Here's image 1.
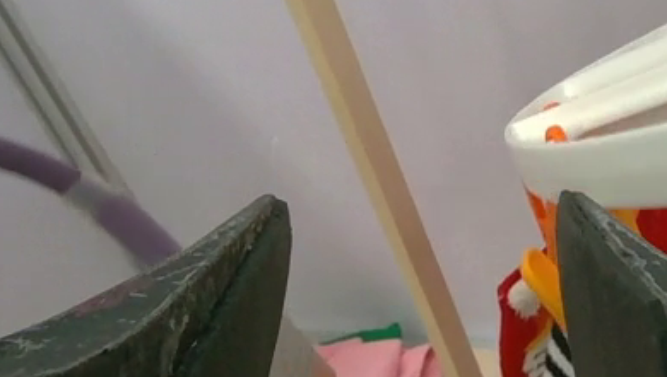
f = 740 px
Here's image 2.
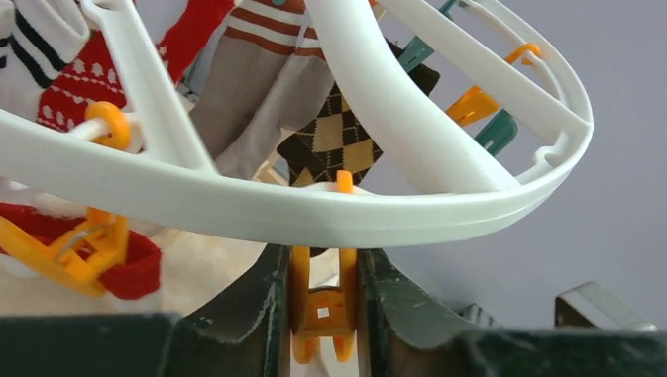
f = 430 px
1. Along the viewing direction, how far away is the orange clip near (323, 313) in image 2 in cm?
I'd say 12.1 centimetres.
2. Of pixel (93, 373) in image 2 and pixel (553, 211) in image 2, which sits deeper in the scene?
Pixel (553, 211) in image 2 is farther.
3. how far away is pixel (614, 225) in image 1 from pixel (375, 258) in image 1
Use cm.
Estimated: 69.7 centimetres.
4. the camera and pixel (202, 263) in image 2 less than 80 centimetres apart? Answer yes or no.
Yes.
